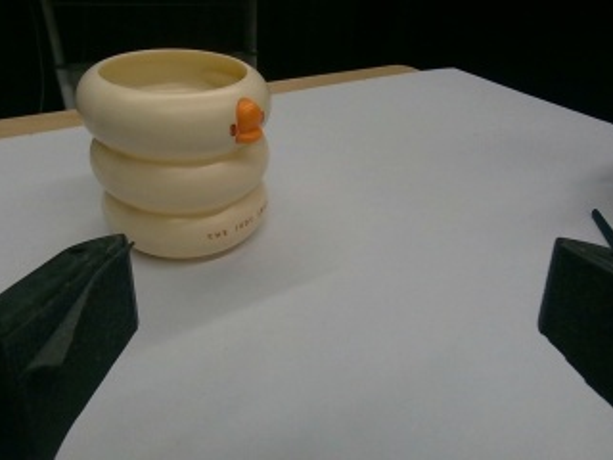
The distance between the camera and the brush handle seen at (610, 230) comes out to 31.3 centimeters.
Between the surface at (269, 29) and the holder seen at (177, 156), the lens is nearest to the holder seen at (177, 156).
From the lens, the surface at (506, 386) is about 19.9 centimeters away.
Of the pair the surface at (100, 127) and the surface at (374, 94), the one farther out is the surface at (374, 94).
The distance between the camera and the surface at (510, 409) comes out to 19.0 centimeters.
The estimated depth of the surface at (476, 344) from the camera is 21.8 centimeters.
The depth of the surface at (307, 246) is 27.1 centimeters.
